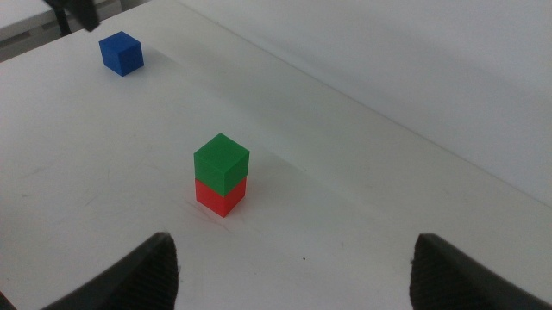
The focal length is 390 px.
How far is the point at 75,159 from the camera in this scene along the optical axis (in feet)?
1.881

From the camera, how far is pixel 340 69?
0.740 meters

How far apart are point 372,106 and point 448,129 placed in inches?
5.58

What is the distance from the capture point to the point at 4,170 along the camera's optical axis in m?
0.548

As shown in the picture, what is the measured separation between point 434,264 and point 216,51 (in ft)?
2.401

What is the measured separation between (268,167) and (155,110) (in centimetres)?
21.5

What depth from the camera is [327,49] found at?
73.3cm

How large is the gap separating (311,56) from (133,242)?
47.4cm

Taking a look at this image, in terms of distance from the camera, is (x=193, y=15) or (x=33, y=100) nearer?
(x=33, y=100)

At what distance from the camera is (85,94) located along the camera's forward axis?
65.7 centimetres

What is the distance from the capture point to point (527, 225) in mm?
605

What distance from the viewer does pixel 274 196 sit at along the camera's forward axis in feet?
1.884

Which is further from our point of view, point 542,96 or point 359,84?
point 359,84

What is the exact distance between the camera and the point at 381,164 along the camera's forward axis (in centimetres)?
64.9

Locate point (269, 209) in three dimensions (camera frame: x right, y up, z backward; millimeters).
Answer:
(-10, -80, -559)

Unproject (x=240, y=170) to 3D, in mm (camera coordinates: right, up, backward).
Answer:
(-46, -22, -501)

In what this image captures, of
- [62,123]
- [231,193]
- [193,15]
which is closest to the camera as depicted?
[231,193]
